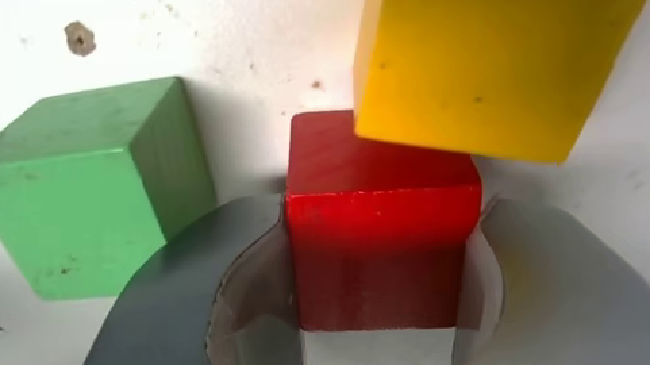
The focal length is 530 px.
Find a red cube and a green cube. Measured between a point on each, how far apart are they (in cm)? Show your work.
Red cube: at (383, 227), depth: about 11.0 cm
Green cube: at (88, 184), depth: about 11.0 cm
Offset in the image plane: about 6.2 cm
Depth offset = 11.0 - 11.0 = 0.0 cm
Distance = sqrt(offset in the image plane^2 + depth offset^2) = sqrt(6.2^2 + 0.0^2) = 6.2 cm
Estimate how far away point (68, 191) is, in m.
0.111
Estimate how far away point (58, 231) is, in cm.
11.8
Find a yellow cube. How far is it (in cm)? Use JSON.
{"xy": [511, 35], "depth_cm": 8.5}
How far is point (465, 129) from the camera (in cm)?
9.6
